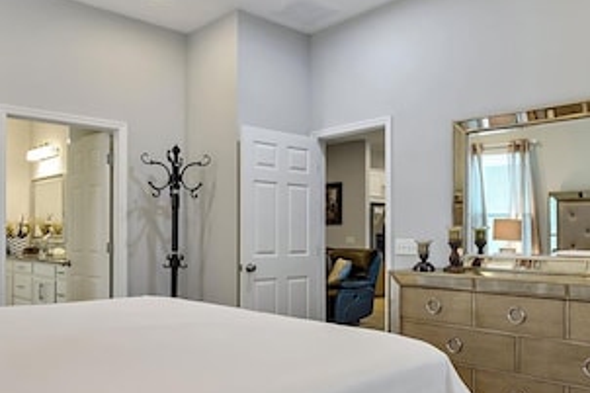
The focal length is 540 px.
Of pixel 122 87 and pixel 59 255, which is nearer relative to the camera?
pixel 122 87

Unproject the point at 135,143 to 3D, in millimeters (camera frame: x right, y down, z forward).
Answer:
(-1301, -424, 4608)

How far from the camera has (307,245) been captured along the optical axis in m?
4.68

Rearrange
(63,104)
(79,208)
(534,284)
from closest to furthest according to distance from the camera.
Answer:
(534,284), (63,104), (79,208)

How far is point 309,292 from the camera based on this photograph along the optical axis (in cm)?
469

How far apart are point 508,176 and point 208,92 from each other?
2559mm

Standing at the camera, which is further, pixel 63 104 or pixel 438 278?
pixel 63 104

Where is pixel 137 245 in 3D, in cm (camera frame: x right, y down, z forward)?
(-129, 42, 460)

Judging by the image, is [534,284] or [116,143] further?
[116,143]

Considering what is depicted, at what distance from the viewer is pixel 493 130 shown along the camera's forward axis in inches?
138

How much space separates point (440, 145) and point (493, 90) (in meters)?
0.51

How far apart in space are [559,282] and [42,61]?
12.4ft

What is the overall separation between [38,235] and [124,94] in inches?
116

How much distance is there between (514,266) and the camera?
3.31 m

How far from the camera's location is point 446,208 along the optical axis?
373 cm

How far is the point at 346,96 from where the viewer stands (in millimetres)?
4508

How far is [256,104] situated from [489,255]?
218 centimetres

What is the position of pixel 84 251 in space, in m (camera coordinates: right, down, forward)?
(-1.82, 0.49, 4.87)

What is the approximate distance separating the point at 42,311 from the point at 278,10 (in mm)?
2949

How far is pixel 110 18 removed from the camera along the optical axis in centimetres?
451

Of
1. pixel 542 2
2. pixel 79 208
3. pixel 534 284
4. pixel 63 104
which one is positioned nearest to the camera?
pixel 534 284

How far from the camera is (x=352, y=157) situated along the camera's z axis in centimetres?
868

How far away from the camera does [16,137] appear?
702cm
